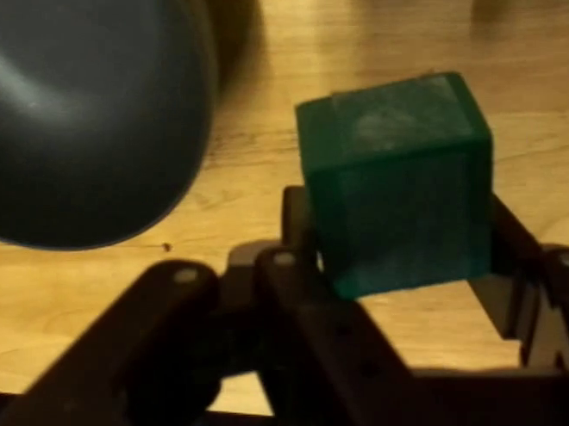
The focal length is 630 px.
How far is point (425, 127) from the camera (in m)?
0.13
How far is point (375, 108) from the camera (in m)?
0.14
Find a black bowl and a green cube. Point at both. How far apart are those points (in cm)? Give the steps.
Black bowl: at (19, 94), depth ≈ 28.7 cm
Green cube: at (403, 189), depth ≈ 13.4 cm
Offset across the image ≈ 15.2 cm
Depth offset = 28.7 − 13.4 = 15.3 cm
Distance = √(offset across the image² + depth offset²) = √(15.2² + 15.3²) = 21.6 cm
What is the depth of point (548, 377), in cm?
9.5
